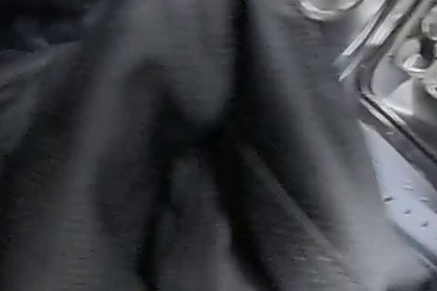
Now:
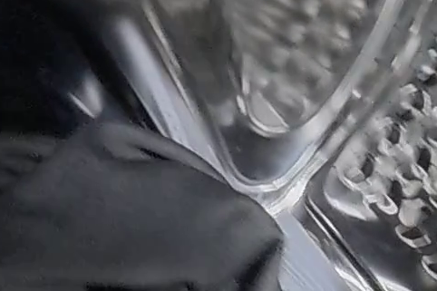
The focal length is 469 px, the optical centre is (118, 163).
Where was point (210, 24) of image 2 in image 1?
out of view
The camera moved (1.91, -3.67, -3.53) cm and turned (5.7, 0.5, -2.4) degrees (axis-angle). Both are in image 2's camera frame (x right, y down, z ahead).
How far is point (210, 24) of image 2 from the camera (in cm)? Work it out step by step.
In image 1: out of view, so can't triangulate
Depth ≈ 23.4 cm
